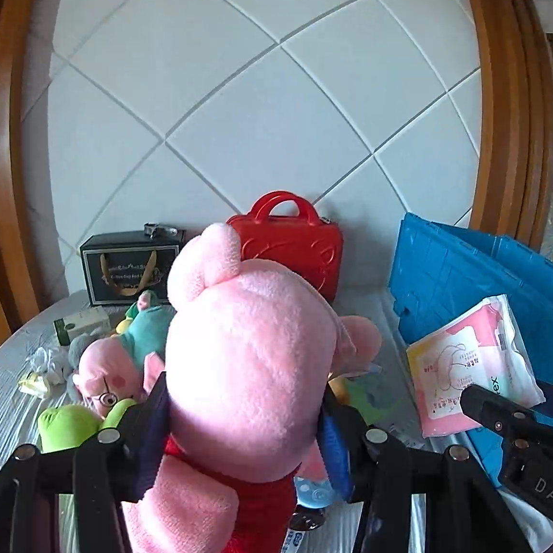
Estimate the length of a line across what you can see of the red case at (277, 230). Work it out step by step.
True size ≈ 26.2 cm
Opposite edges: (243, 214), (340, 261)
Size in the image = sqrt((340 - 243)^2 + (261 - 214)^2) = 108 px
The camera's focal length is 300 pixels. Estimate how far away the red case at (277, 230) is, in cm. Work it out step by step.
Distance from the camera = focal length * true size / size in the image = 300 * 26.2 / 108 = 72.8 cm
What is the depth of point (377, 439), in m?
0.072
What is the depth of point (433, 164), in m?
0.737
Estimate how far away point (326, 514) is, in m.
0.308
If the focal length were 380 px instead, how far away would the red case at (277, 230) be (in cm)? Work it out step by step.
Distance from the camera = focal length * true size / size in the image = 380 * 26.2 / 108 = 92.2 cm
